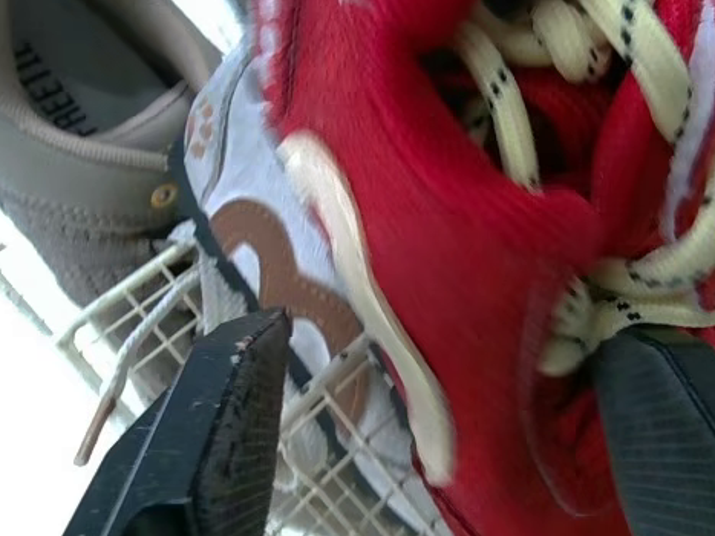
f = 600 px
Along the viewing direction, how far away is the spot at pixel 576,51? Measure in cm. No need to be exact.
approx. 7 cm
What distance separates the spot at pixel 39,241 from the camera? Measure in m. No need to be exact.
approx. 0.20 m
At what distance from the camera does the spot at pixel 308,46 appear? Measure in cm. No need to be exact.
approx. 9 cm
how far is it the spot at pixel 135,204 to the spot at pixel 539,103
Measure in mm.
approx. 137 mm
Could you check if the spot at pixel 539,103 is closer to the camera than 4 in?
yep
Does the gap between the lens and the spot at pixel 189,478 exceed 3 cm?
yep
